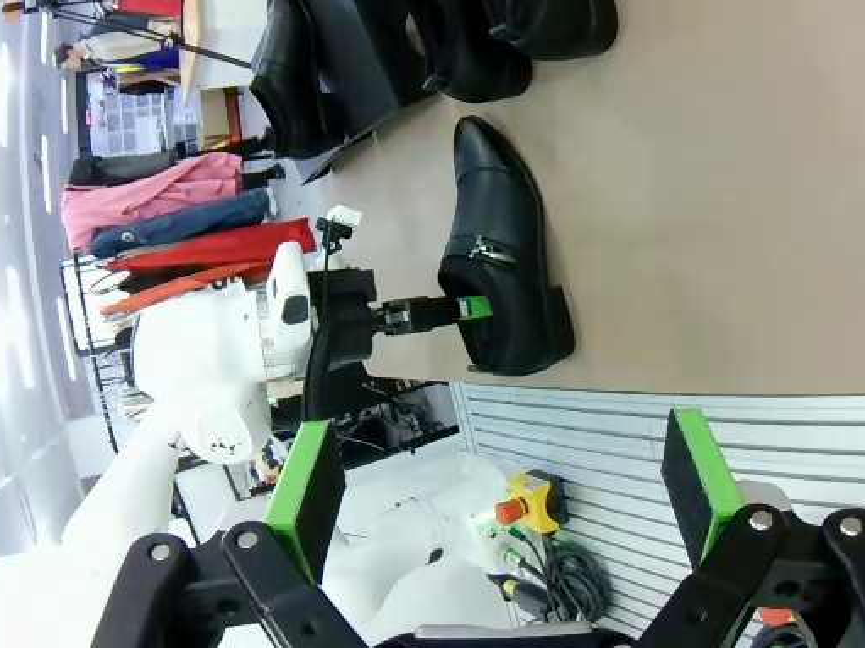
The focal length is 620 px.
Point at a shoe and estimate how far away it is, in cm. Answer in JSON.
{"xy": [495, 259], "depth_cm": 57.0}
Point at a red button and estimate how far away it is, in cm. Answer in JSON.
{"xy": [510, 511], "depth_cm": 87.7}
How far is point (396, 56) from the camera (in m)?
0.692
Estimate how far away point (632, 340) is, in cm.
53.0
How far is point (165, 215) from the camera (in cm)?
184.7
